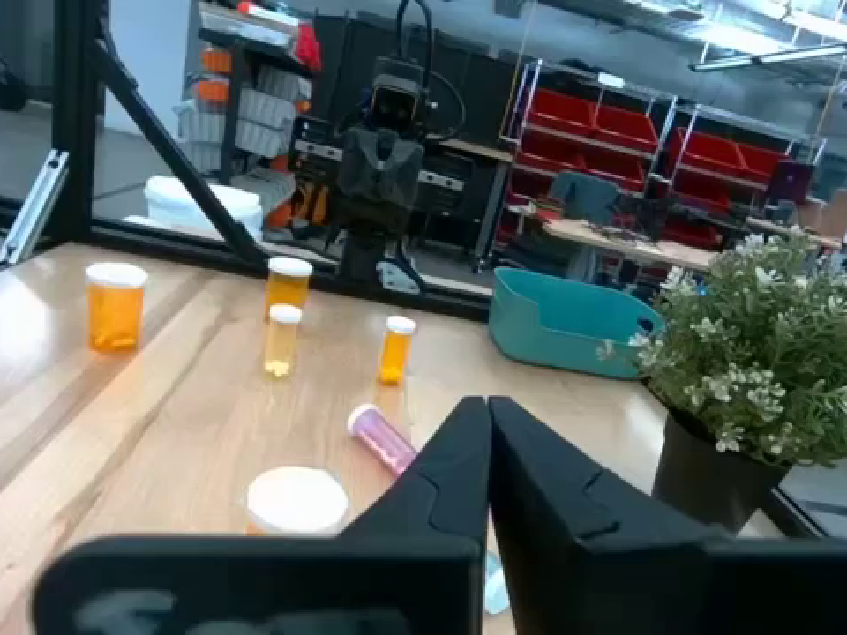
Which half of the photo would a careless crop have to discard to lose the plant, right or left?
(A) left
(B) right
B
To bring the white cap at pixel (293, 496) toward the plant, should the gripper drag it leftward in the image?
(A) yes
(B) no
B
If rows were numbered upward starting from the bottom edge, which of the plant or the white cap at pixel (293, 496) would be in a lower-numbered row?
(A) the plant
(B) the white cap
B
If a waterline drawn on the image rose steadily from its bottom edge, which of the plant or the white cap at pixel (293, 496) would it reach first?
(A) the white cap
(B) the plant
A
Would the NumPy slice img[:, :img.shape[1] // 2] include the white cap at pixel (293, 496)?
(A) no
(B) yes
B
